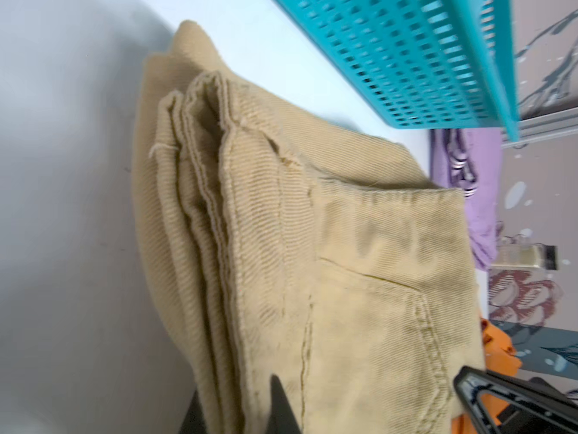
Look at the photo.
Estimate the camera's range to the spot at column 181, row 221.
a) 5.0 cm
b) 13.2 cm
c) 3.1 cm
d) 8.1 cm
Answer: d) 8.1 cm
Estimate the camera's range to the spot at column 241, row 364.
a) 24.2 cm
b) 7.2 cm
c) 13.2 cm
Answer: b) 7.2 cm
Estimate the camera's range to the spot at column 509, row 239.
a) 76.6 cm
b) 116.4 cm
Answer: a) 76.6 cm
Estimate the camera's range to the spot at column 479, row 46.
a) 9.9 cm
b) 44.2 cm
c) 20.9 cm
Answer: c) 20.9 cm
